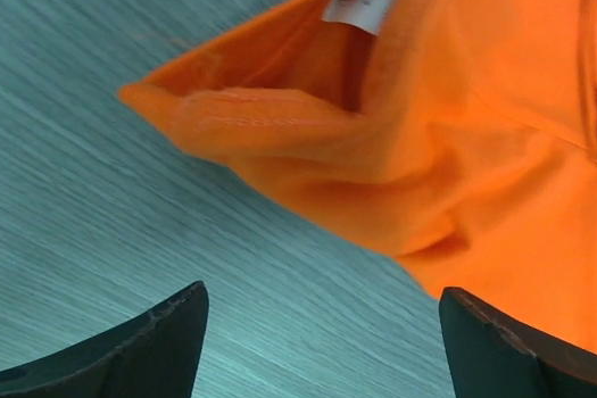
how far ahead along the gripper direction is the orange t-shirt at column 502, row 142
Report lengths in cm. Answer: Approximately 8 centimeters.
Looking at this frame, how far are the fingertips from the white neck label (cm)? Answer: Approximately 10 centimeters.
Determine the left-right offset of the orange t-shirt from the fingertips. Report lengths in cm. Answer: 8 centimeters right.
